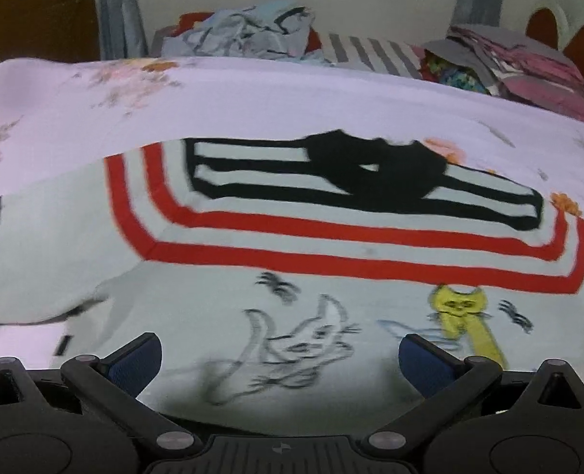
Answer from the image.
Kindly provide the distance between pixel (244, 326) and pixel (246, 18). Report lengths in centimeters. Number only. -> 132.1
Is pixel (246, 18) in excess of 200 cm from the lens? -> No.
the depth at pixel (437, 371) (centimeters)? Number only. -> 10.6
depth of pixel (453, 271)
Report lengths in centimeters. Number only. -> 27.4
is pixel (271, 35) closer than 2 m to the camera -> Yes.
